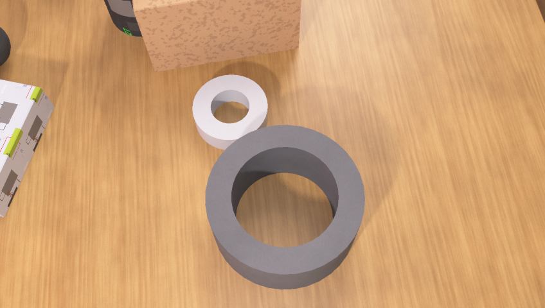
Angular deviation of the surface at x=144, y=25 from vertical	0 degrees
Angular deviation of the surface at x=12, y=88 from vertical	90 degrees
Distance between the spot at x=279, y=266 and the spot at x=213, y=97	0.162 meters
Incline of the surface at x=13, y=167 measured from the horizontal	90 degrees
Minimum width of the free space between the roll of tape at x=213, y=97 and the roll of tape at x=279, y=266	0.012 meters
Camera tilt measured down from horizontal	65 degrees
